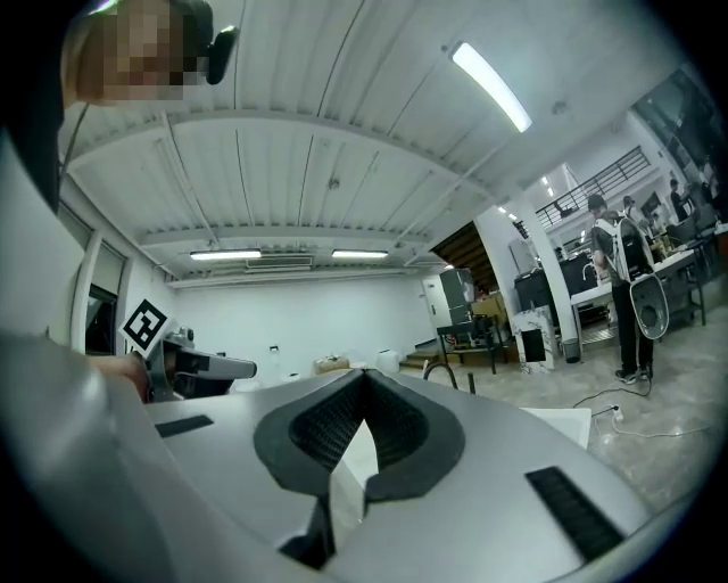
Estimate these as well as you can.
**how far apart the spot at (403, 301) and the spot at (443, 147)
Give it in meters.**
4.01 metres.

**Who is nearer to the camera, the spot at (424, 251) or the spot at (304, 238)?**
The spot at (304, 238).

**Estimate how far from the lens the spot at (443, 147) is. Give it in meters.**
1.63 metres.

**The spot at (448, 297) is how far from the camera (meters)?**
3.70 metres.

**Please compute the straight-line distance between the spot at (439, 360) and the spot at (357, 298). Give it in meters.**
2.52 metres.

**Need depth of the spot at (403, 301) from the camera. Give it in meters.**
5.03 metres.

